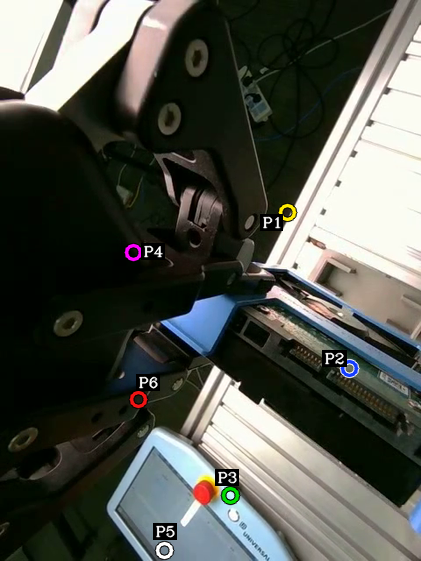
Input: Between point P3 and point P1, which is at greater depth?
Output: Comparing point P3 with point P1, the object at greater depth is point P1.
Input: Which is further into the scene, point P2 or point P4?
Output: Between point P2 and point P4, the object deeper in the scene is point P2.
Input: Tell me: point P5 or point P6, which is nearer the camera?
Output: For point P5 versus point P6, closer to the camera is point P6.
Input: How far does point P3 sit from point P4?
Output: Going straight from point P4 to point P3 covers 51.8 cm.
